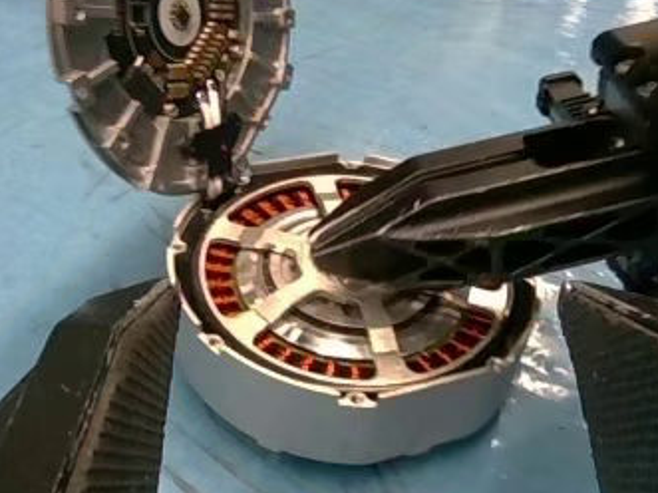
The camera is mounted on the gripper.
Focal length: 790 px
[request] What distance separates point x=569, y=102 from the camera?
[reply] 18.9 cm
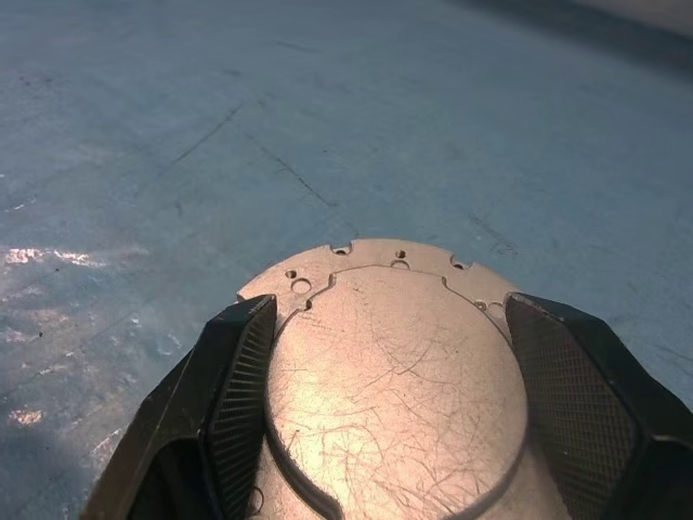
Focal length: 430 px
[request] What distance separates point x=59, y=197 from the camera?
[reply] 16.8 cm
